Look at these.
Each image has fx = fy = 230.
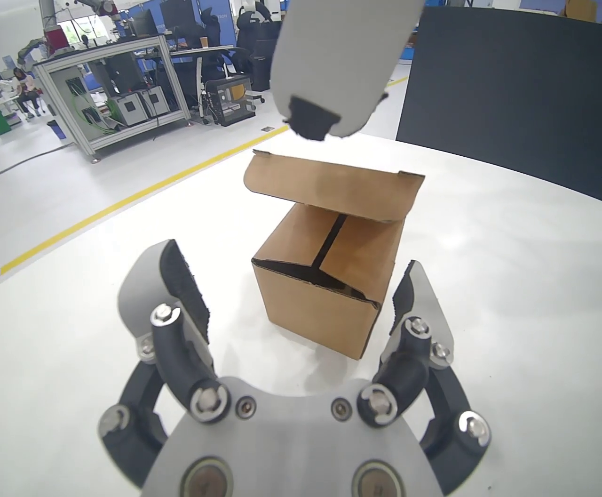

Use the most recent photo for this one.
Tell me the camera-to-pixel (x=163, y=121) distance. 263 cm
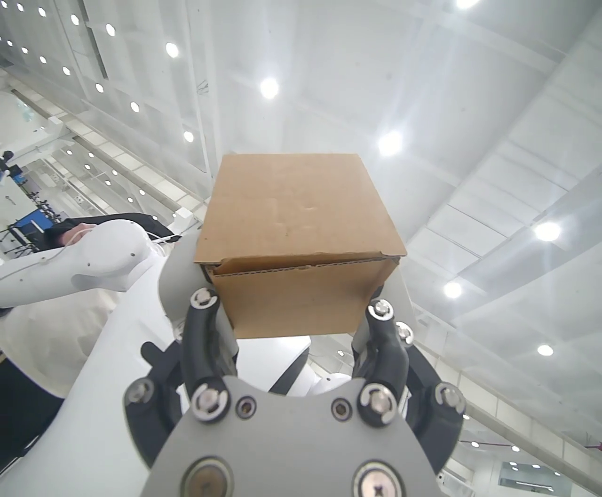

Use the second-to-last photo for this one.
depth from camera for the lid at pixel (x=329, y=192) 11 cm
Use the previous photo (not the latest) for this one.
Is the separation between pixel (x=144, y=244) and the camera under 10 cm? no
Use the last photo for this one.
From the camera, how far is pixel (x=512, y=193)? 243 cm
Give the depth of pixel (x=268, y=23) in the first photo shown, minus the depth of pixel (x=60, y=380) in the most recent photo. 279 cm
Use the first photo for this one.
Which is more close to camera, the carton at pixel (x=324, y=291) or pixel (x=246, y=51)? the carton at pixel (x=324, y=291)
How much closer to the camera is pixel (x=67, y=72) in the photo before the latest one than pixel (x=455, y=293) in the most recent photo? 170 cm
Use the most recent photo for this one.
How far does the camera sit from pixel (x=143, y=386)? 7 cm
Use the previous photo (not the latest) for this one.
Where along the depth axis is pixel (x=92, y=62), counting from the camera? 227 cm
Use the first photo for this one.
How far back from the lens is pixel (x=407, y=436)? 5 cm
